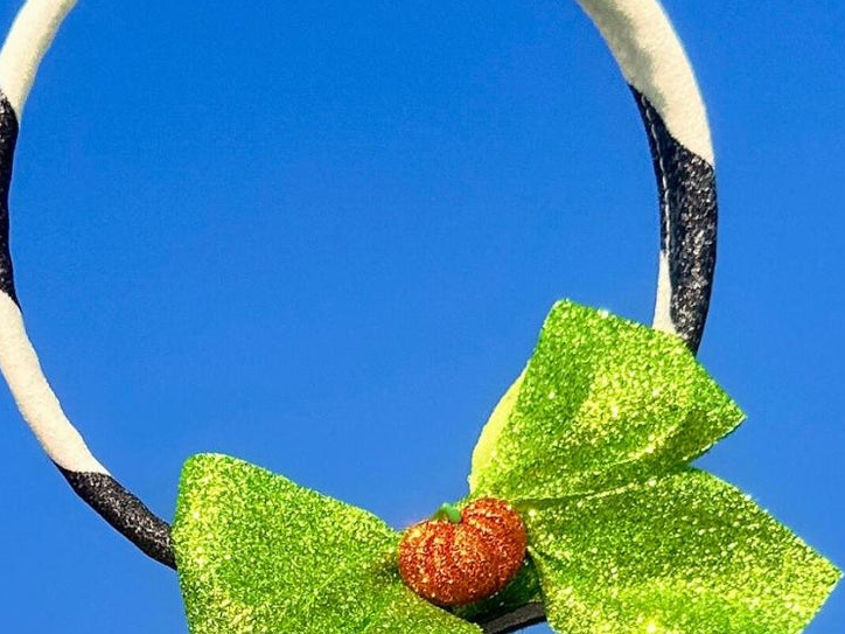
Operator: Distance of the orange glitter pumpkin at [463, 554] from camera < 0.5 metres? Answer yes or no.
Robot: Yes.
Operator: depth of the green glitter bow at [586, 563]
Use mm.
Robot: Roughly 299 millimetres.
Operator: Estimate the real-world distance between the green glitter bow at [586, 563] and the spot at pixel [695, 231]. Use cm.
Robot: Roughly 6.9 centimetres.
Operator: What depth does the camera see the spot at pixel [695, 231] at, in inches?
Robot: Roughly 13.1 inches.
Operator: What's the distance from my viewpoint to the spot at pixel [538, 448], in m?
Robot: Roughly 0.303 metres.
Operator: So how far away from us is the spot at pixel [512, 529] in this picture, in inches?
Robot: Roughly 11.7 inches.
